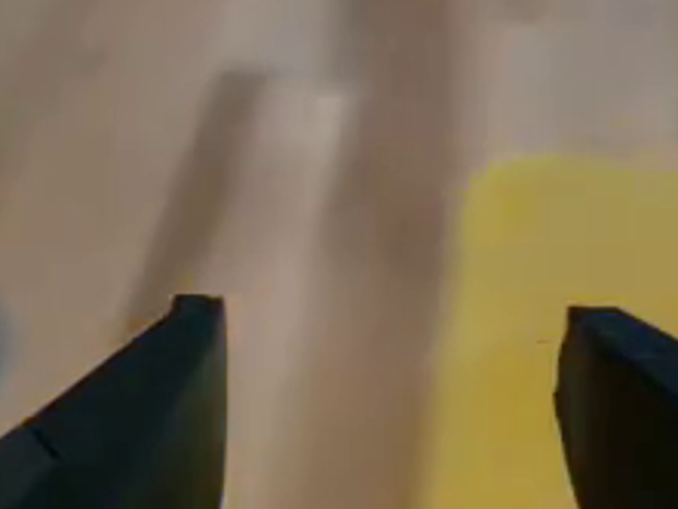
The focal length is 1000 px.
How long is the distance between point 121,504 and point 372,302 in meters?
0.206

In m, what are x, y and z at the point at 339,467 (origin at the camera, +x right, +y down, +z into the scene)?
(0.000, 0.051, 0.246)

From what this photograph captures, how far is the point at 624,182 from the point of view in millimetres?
218

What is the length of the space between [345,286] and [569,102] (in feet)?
0.340

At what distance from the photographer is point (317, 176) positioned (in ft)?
0.960

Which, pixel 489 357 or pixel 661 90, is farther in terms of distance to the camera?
pixel 661 90

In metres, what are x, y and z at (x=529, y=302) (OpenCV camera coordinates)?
(0.049, 0.012, 0.262)

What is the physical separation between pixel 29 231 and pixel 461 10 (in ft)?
0.539

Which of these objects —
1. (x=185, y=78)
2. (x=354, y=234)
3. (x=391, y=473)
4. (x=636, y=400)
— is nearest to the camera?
(x=636, y=400)

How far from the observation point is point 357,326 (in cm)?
26.7

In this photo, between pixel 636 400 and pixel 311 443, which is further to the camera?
pixel 311 443

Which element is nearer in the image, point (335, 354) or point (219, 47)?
point (335, 354)

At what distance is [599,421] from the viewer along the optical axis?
9.4 cm

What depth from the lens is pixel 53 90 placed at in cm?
30.0

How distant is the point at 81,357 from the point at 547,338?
122mm

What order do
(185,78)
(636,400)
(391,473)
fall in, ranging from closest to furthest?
(636,400) < (391,473) < (185,78)

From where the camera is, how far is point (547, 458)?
0.253 meters

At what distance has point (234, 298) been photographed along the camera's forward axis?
26.7cm

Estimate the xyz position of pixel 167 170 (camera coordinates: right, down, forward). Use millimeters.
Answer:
(-50, -25, 288)

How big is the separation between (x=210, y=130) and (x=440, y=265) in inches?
3.16

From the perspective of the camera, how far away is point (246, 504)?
0.238 m

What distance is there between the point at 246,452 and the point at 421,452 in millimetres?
43

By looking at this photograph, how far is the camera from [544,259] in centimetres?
24.3
